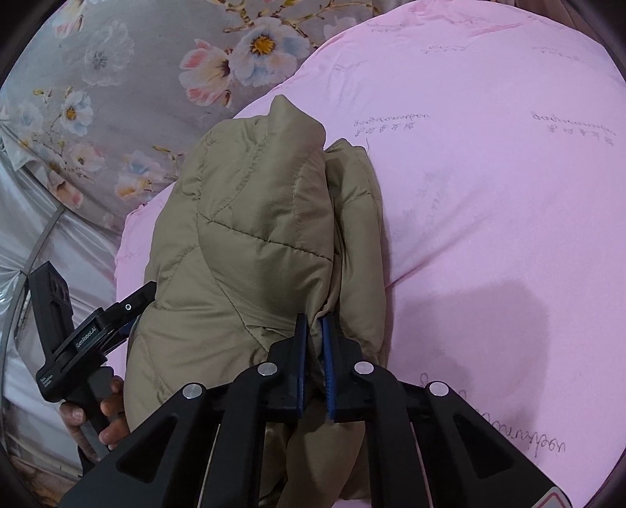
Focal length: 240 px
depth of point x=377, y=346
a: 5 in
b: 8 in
a
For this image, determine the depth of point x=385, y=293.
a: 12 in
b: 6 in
b
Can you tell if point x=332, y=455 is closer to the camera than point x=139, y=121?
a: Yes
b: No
a
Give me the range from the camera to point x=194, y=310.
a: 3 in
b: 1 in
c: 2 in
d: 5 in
d
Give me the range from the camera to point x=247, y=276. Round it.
4 in
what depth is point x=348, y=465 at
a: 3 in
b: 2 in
a
